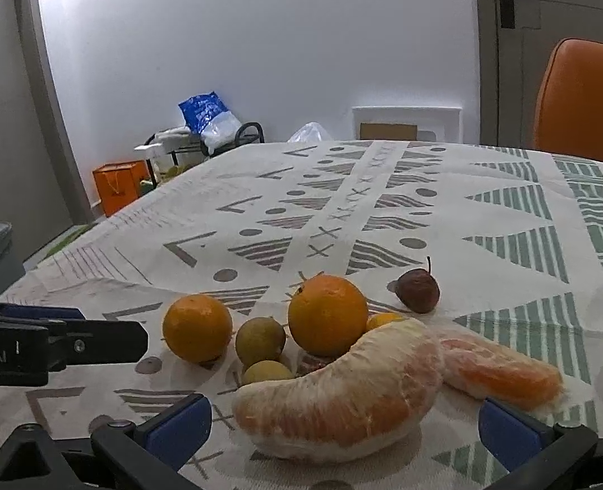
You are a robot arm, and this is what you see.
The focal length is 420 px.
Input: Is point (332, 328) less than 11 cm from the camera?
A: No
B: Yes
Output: A
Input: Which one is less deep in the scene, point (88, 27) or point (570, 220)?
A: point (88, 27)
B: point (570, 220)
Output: B
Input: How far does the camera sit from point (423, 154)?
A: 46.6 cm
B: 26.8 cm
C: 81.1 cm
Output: A
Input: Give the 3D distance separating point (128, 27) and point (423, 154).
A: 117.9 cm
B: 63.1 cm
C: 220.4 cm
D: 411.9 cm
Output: C
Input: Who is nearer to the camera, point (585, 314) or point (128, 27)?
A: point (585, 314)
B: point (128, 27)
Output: A
